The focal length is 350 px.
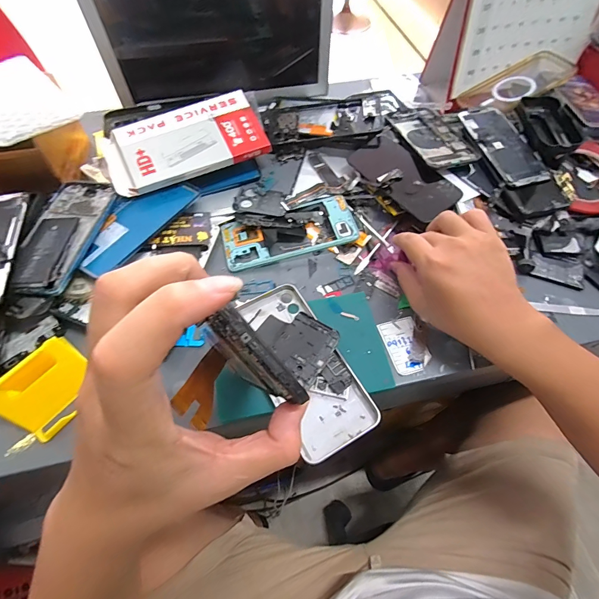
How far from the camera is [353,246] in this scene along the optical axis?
1.398ft

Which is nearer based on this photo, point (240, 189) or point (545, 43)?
point (240, 189)

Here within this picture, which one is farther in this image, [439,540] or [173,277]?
[439,540]

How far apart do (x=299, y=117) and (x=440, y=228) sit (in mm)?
287

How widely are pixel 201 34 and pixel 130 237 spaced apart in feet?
1.887

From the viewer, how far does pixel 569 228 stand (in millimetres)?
416

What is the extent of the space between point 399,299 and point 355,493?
739 millimetres

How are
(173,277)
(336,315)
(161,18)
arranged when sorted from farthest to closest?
(161,18) > (336,315) > (173,277)

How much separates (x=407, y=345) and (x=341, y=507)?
2.237 ft

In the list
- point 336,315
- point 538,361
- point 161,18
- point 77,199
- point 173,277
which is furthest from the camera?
point 161,18

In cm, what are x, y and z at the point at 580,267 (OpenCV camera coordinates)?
(33.0, -3.8, 40.6)

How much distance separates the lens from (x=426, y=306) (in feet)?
1.107

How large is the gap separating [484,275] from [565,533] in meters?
0.406

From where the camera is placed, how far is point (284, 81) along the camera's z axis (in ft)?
1.910

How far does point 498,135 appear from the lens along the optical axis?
0.463 meters

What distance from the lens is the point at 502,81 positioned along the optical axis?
0.528 metres

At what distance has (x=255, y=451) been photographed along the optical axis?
0.593ft

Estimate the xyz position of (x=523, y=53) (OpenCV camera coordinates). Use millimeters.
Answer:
(337, -370, 520)

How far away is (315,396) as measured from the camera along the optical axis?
0.314 m

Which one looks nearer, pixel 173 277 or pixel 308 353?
pixel 173 277

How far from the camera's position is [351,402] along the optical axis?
313 mm

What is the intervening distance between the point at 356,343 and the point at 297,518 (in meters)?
0.747

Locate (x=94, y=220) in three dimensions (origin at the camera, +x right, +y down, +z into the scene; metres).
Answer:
(-0.235, -0.090, 0.395)
